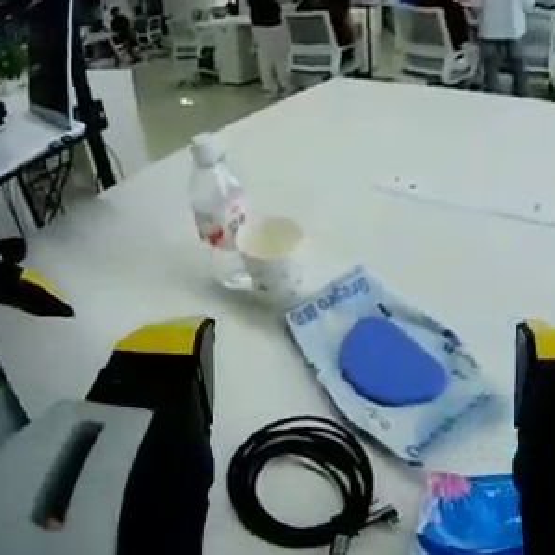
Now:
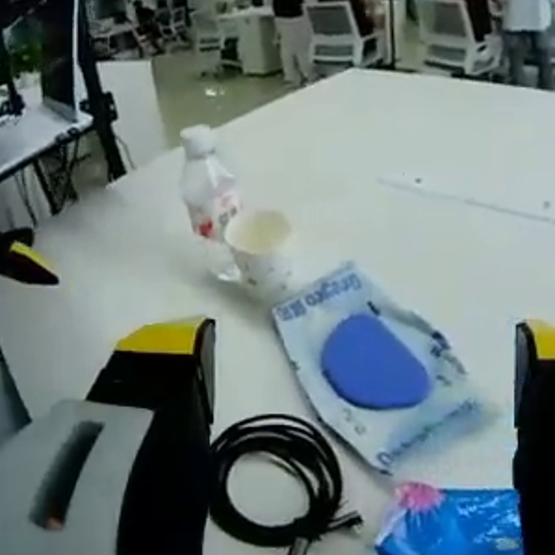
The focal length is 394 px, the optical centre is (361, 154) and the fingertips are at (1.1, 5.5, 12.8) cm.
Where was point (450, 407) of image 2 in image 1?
[467, 399]
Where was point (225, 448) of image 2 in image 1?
[253, 452]
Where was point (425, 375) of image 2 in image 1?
[442, 371]
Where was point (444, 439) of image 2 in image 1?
[467, 428]
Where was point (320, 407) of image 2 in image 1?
[343, 406]
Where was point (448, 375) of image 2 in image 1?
[463, 370]
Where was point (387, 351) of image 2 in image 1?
[401, 351]
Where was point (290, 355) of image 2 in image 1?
[307, 357]
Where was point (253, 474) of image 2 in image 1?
[283, 476]
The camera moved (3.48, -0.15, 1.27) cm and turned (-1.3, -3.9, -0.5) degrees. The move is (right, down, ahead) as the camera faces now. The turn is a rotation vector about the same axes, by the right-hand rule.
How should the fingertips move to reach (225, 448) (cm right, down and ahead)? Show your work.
In image 1: (253, 452)
Lens distortion: too large to triangulate
Depth by eye ≈ 22.5 cm
Right of the camera ≈ -10.5 cm
Down from the camera ≈ 22.6 cm
From the fingertips = (right, down, depth) − fingertips = (-10.5, 22.6, 22.5) − (1.1, 5.5, 12.8) = (-11.6, 17.1, 9.7) cm
Would closing now pinch that exact spot? no
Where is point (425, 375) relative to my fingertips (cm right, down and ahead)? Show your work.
In image 1: (442, 371)
Lens distortion: large, but it mostly cancels out here
Corrected for the turn = (442, 371) rotated by (1.3, 3.9, 0.5) degrees = (467, 364)
Disparity in x = 467 − 425 = 42 px
Pixels from centre = 467 − 361 = 106 px
Depth = (focal length × move right − pixels from centre × move ahead) / disparity = (394 × 3.48 − 106 × 1.27) / 42 = (1371.12 − 134.62) / 42 = 1236.5 / 42 = 29.4 cm
Right of the camera ≈ 5.5 cm
Down from the camera ≈ 18.9 cm
From the fingertips = (right, down, depth) − fingertips = (5.5, 18.9, 29.4) − (1.1, 5.5, 12.8) = (4.4, 13.4, 16.6) cm
Would closing now pinch that exact spot? no
